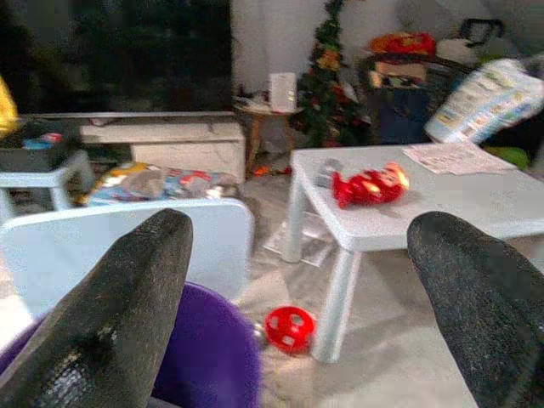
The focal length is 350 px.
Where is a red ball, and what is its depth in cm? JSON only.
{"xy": [290, 328], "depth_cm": 106.5}
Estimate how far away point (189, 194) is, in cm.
143.9
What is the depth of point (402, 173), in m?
0.872
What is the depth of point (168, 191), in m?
1.455
